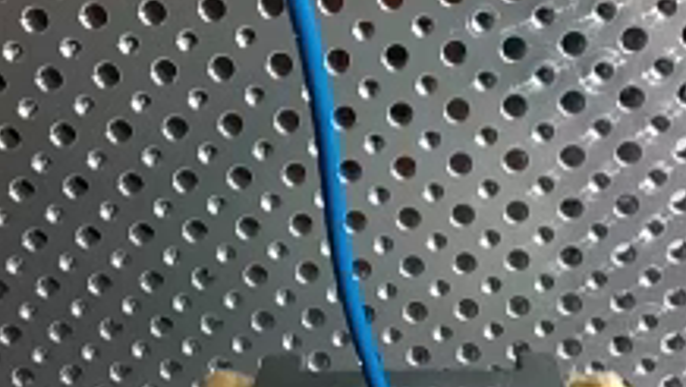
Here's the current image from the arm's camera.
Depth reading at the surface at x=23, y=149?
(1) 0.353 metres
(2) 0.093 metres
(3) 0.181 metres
1
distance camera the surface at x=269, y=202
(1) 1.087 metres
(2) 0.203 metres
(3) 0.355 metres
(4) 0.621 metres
3
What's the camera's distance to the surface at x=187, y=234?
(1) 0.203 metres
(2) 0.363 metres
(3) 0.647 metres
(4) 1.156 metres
2
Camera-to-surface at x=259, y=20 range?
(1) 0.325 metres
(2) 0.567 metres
1
